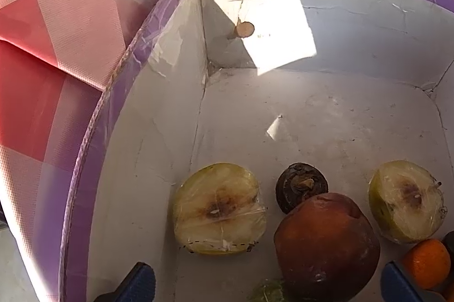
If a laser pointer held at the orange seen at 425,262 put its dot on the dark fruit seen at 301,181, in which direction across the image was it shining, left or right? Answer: Left
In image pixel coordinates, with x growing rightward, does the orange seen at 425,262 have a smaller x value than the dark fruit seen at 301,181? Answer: No
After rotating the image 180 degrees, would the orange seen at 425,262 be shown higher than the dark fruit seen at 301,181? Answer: Yes
